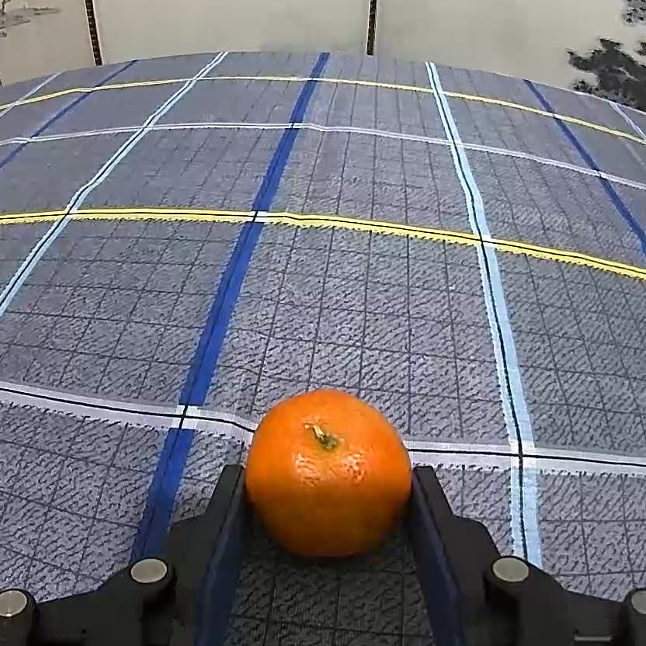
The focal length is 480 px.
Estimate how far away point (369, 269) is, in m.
0.19
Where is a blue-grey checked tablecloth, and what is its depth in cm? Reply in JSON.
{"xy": [329, 267], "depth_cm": 18.7}
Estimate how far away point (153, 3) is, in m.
0.60
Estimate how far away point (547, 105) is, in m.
0.35
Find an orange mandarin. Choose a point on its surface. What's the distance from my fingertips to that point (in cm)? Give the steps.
Where the fingertips would meet: pixel (329, 490), depth ~ 12.9 cm
Orange mandarin: pixel (326, 473), depth ~ 9.9 cm
Forward = object depth - fingertip depth = 9.9 - 12.9 = -3.0 cm
Right of the fingertips ~ -0.1 cm
Down from the fingertips ~ -1.2 cm
Total distance = sqrt(forward**2 + right**2 + down**2) = sqrt((-3.0)**2 + (-0.1)**2 + (-1.2)**2) = 3.2 cm
